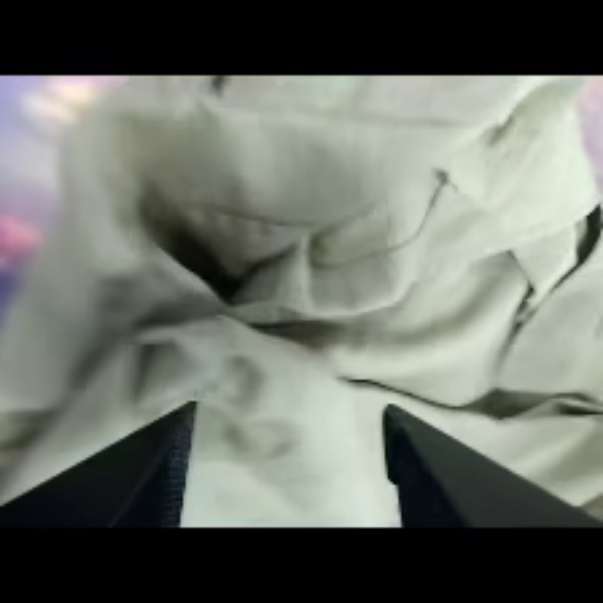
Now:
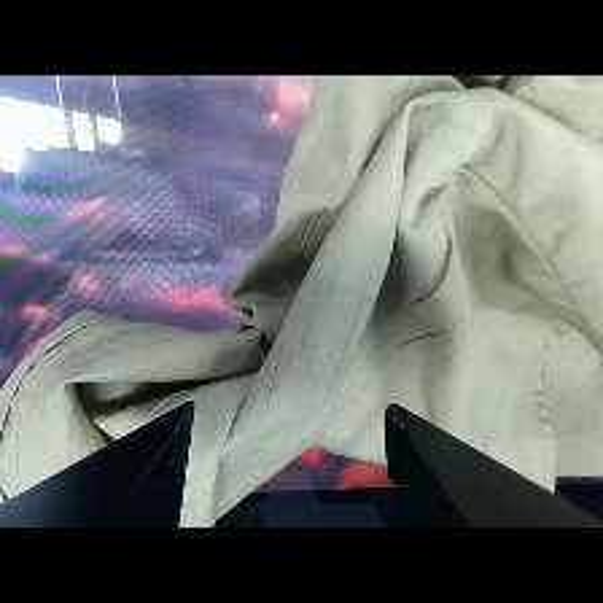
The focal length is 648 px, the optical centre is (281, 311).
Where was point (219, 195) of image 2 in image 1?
out of view
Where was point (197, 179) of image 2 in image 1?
out of view
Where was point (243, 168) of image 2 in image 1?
out of view
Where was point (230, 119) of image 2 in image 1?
out of view
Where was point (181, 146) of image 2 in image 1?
out of view
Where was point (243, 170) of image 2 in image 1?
out of view
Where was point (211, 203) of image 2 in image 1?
out of view
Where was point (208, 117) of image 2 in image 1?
out of view
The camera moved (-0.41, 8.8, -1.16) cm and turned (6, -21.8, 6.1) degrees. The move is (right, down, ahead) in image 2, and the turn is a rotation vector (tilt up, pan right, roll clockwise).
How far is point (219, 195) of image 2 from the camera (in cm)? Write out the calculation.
In image 1: out of view, so can't triangulate
Depth by eye ≈ 24.2 cm
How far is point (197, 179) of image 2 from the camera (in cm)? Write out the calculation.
In image 1: out of view, so can't triangulate
Depth by eye ≈ 23.7 cm
